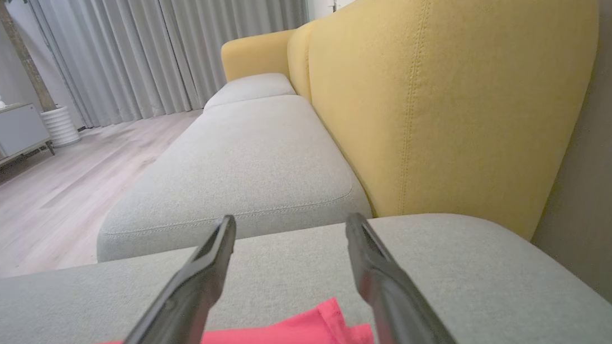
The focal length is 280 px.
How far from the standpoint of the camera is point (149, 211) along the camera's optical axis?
0.514m

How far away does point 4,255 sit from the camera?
1020 mm

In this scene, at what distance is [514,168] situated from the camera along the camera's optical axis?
1.512ft

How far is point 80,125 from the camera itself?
327.2 cm

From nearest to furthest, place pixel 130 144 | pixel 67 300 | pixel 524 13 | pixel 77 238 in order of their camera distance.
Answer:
pixel 67 300 → pixel 524 13 → pixel 77 238 → pixel 130 144

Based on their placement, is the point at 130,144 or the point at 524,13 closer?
the point at 524,13

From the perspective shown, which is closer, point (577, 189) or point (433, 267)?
point (433, 267)

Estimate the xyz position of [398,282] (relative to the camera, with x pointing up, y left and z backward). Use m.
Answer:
(-0.031, -0.026, -0.076)

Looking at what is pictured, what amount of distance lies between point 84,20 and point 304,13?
7.889ft

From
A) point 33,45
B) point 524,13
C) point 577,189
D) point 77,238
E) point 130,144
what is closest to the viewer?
point 524,13

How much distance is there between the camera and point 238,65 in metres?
2.565

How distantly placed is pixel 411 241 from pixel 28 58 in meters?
3.607

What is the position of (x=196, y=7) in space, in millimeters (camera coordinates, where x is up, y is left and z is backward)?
(1774, 1186, -3043)

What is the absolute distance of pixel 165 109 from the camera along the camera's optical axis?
3381 mm

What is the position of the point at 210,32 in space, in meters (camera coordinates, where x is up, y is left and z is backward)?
(1.563, 1.073, -3.155)

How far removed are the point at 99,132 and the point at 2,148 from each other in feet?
3.847

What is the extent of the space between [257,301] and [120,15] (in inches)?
149.82

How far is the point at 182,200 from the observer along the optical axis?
53.0cm

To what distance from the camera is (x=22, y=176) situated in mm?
1958

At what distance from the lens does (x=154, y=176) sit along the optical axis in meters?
0.639

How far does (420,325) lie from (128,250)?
1.842 ft

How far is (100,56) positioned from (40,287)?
3.703 metres

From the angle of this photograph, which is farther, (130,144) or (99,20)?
(99,20)
